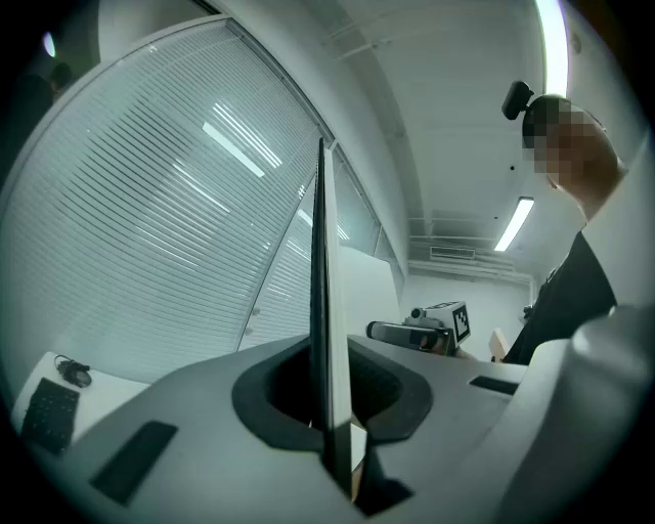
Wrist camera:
| viewer distance to the spot at (x=459, y=203) (feet) | 6.9 |
| more distant: the spot at (x=299, y=162) or the spot at (x=265, y=126) | spot at (x=299, y=162) |
| camera range gap the spot at (x=441, y=248) over the spot at (x=292, y=189) (feet) | 7.4 |
